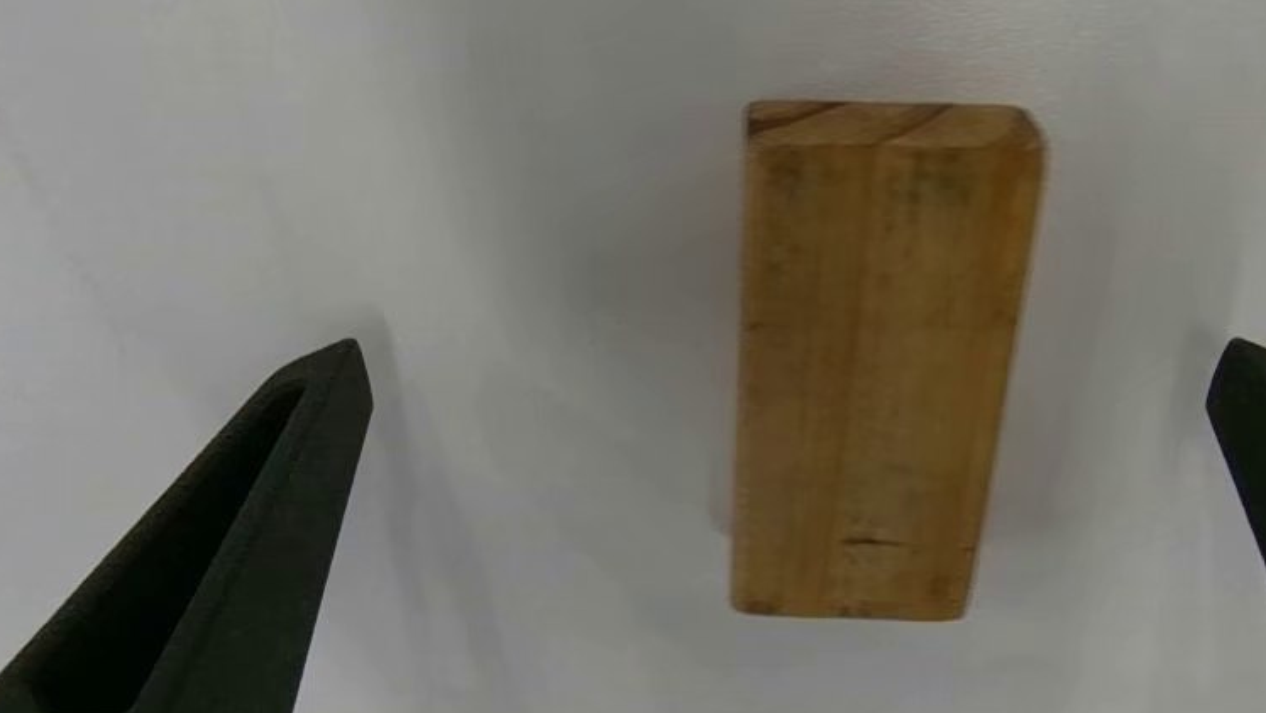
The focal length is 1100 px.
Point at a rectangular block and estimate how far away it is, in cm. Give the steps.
Pixel: (889, 185)
Opposite edges: (742, 355), (1008, 364)
Span in pixels = sqrt((1008 - 742)^2 + (364 - 355)^2) = 266 px
Real span ≈ 3.1 cm
Depth = focal length * real span / span in pixels = 1100 * 3.1 / 266 = 12.8 cm
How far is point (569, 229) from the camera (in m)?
0.155
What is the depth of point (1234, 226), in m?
0.150
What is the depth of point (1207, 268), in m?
0.153
